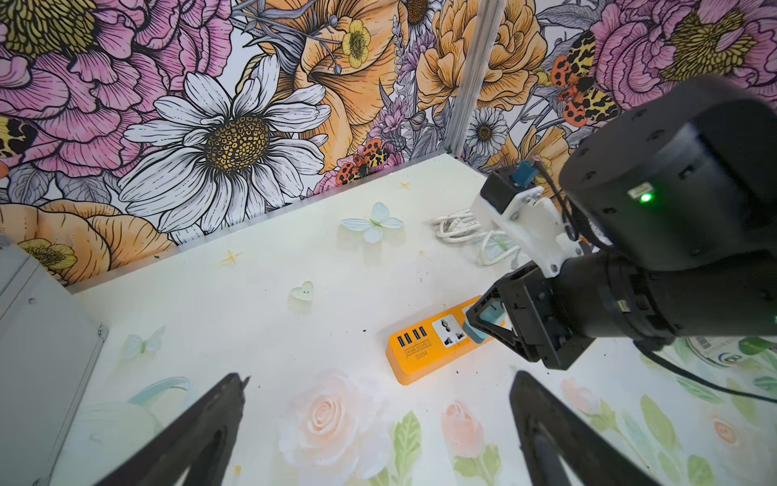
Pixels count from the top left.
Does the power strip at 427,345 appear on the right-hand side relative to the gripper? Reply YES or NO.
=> YES
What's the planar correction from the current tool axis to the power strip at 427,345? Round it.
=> 2 inches right and 7 inches down
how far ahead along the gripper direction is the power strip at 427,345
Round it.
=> about 7 inches
